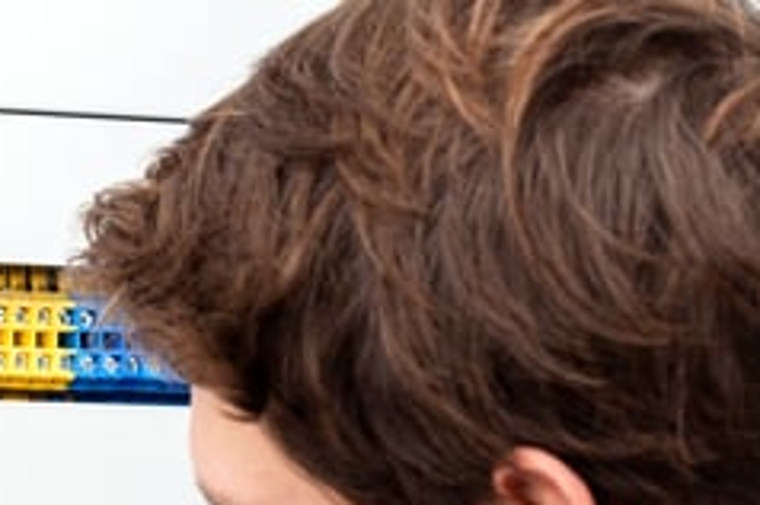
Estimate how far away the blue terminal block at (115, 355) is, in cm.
159.6
